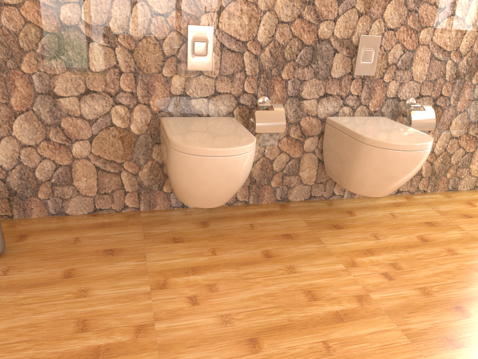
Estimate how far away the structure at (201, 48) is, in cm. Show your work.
Edges: (200, 25), (199, 70)
True span ≈ 20.7 cm
Apparent span = √((200 - 199)² + (70 - 25)²) = 45 px
Focal length ≈ 410 px
Depth = focal length · true span / apparent span = 410 · 20.7 / 45 = 188.6 cm
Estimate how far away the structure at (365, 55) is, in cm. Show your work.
Edges: (371, 35), (364, 75)
True span ≈ 21.1 cm
Apparent span = √((371 - 364)² + (75 - 35)²) = 41 px
Depth = focal length · true span / apparent span = 410 · 21.1 / 41 = 211.0 cm
